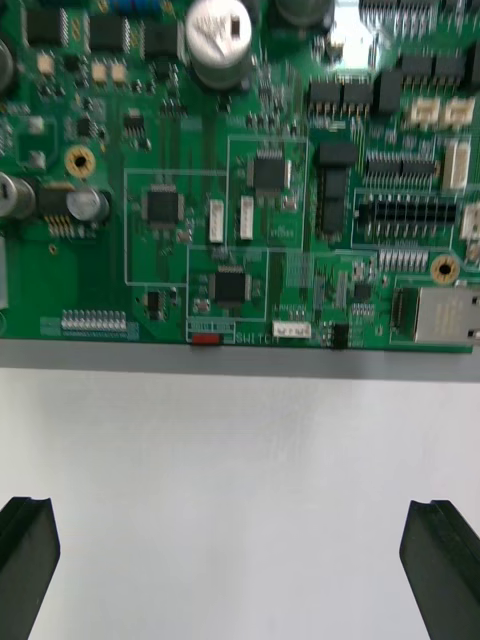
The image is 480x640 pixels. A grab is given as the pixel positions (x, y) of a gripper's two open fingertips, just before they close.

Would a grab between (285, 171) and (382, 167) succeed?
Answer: Yes

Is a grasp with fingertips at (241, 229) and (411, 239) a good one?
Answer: No

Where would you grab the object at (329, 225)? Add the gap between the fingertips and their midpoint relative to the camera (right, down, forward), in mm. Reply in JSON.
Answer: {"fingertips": [[281, 196], [383, 195]], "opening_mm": 33, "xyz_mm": [31, -40, 126]}

